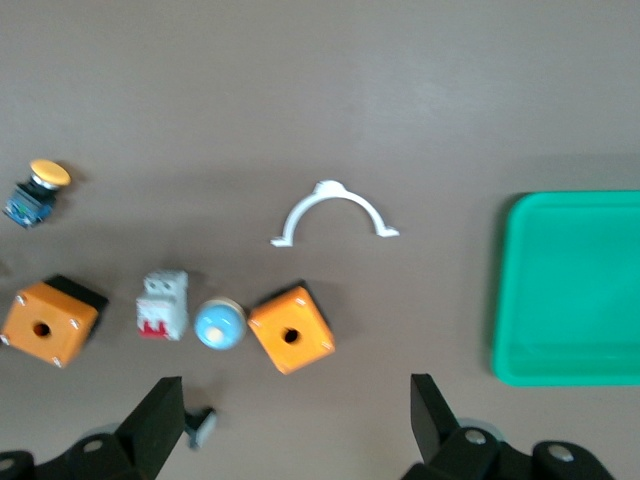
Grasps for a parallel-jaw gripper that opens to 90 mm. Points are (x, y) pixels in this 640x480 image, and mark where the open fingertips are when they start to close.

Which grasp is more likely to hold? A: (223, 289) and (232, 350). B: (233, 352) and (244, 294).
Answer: A

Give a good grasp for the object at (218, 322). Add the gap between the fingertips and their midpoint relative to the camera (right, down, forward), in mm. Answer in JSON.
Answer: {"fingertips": [[219, 349], [221, 288]], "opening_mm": 88, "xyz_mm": [-134, 103, 508]}

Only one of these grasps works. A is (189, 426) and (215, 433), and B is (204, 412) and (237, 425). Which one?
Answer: A

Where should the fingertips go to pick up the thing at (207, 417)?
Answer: [[185, 417], [218, 429]]

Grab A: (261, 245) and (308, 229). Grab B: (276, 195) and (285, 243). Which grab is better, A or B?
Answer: A

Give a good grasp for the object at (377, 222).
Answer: [[328, 171], [331, 205]]

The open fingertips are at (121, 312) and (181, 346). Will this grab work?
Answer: No

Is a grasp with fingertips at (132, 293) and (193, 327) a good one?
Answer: Yes

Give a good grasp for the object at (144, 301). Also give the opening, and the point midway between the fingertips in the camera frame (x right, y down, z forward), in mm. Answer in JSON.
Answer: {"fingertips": [[134, 305], [193, 306]], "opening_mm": 72, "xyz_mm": [-194, 79, 473]}

